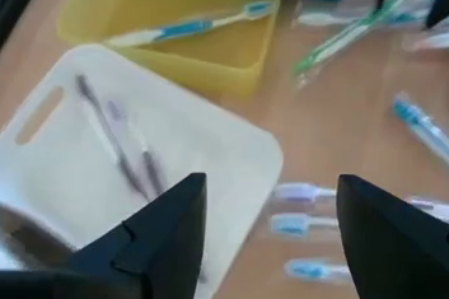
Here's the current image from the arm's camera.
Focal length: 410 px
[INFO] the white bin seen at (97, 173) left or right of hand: Left
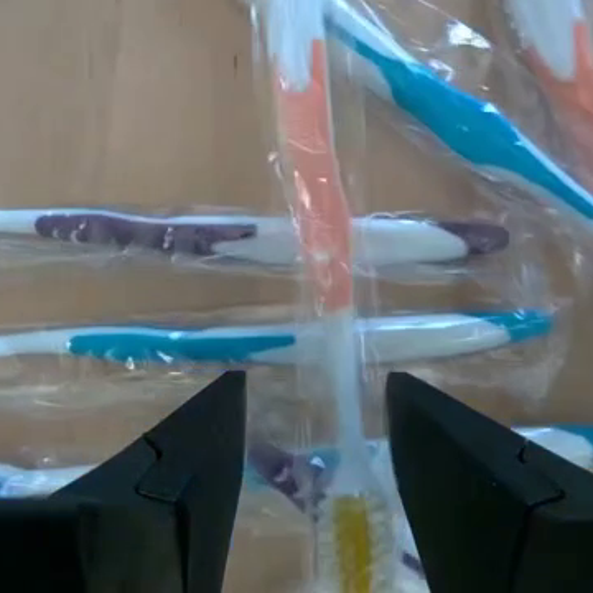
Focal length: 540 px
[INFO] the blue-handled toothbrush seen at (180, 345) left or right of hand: Left
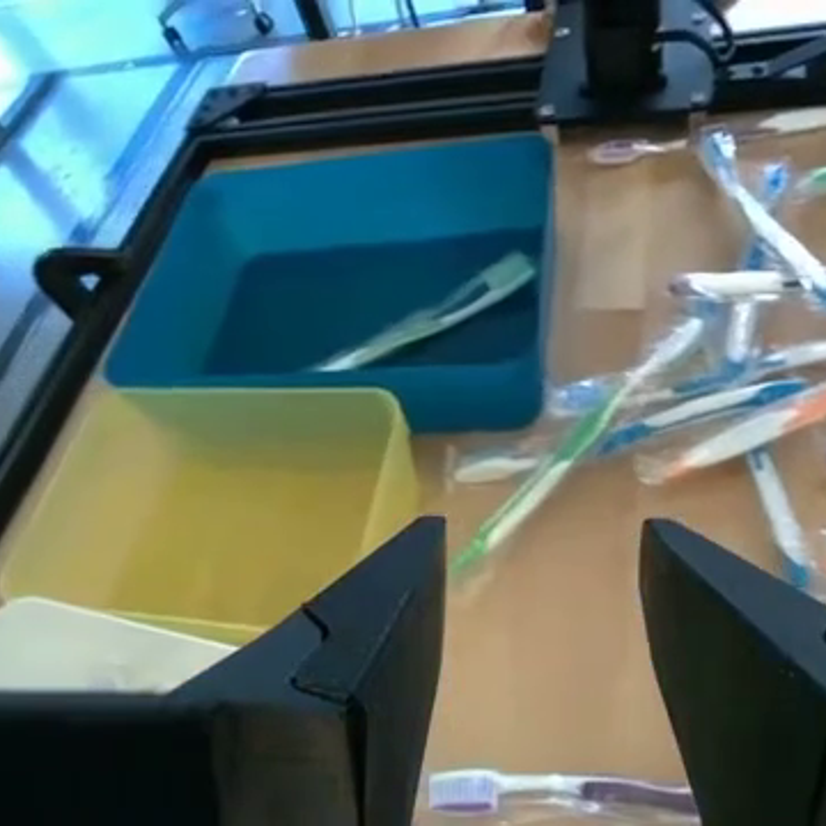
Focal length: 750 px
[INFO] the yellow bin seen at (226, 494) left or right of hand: Left
